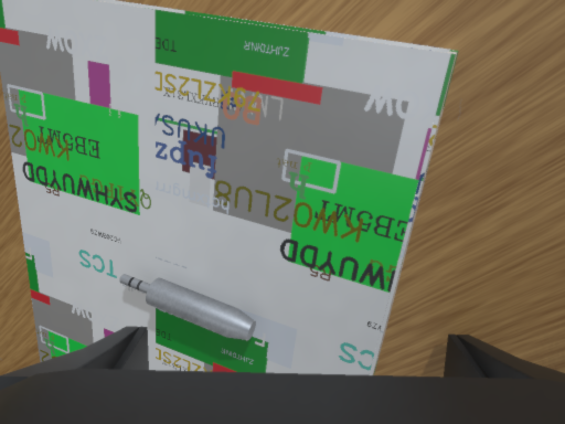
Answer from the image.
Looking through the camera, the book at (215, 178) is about 142mm away.
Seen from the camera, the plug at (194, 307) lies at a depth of 152mm.
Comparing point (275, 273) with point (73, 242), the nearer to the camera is point (275, 273).
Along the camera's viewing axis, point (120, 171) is 155mm out.
